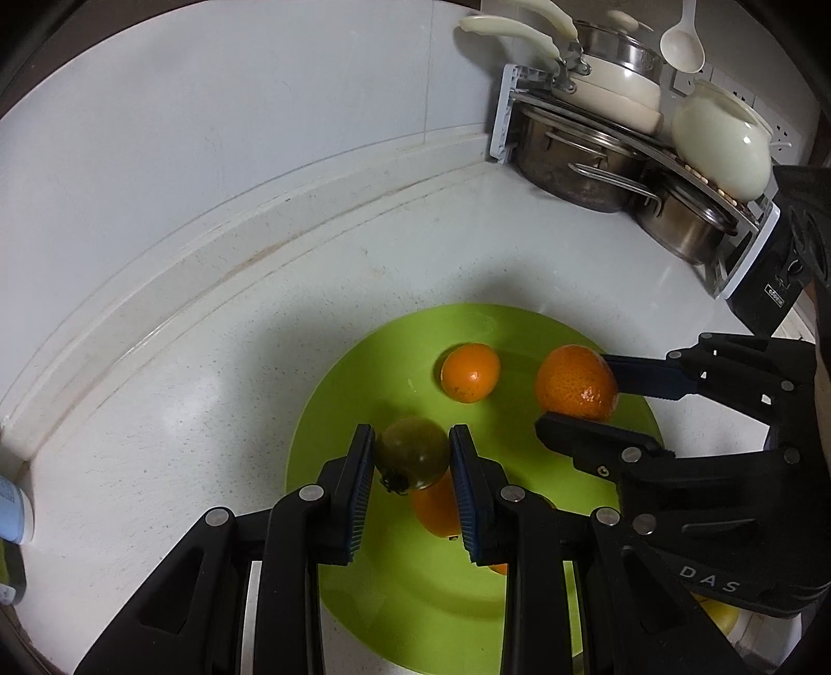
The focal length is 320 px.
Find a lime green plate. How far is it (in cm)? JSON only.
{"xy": [414, 598], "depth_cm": 11.7}
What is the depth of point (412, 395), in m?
0.183
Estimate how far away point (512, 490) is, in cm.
7.7
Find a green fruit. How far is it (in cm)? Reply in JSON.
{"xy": [414, 448], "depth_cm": 10.2}
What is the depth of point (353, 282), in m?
0.248
